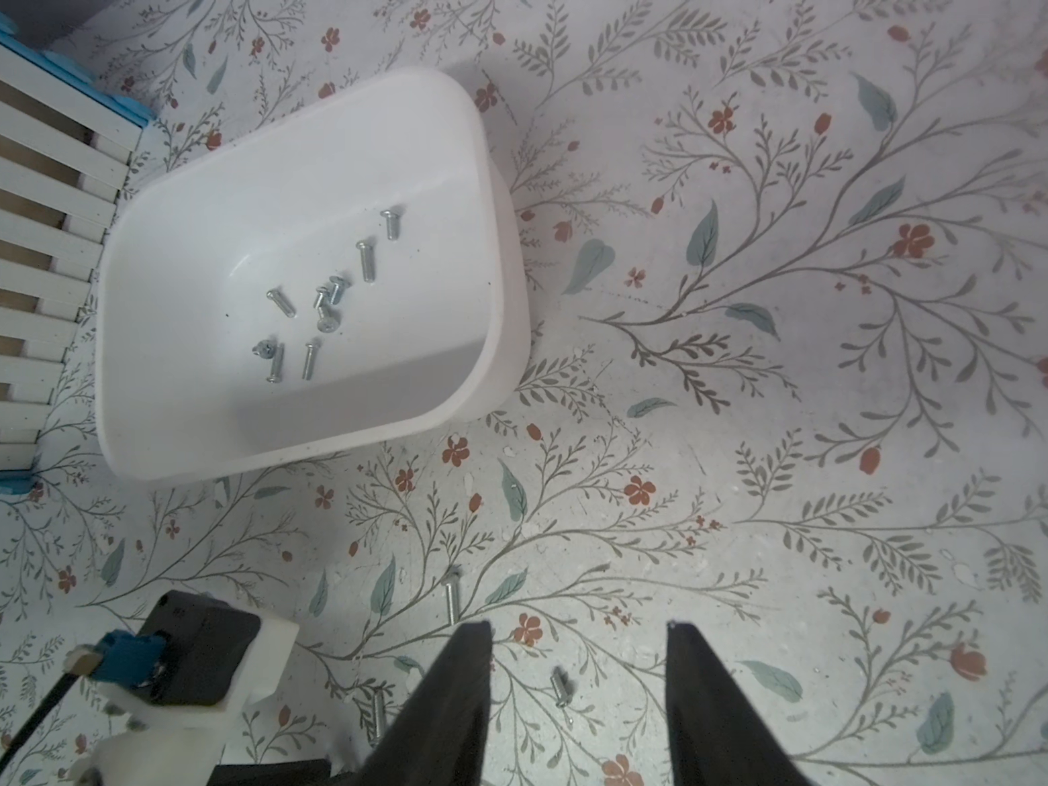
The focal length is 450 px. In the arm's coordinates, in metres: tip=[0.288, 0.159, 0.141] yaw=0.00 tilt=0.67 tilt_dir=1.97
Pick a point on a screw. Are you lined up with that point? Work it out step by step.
Screw: at (363, 244)
Spot straight below the gripper: (658, 547)
Offset right in the image: about -0.176 m
Offset up in the image: about 0.162 m
Image right, in the arm's axes = (cos(yaw), sin(yaw)) = (cos(0.00), sin(0.00)) = (1.000, 0.000)
Image up, in the arm's axes = (-sin(yaw), cos(yaw)) = (0.000, 1.000)
Move = offset right * image right + offset up * image up = -0.176 * (1.000, 0.000) + 0.162 * (0.000, 1.000) = (-0.176, 0.162) m
Target = tip + move = (0.288, 0.159) + (-0.176, 0.162) = (0.112, 0.321) m
Distance to move = sqrt((-0.176)^2 + 0.162^2) = 0.239 m
Lined up (within 0.02 m)? 0.239 >= 0.02, so no
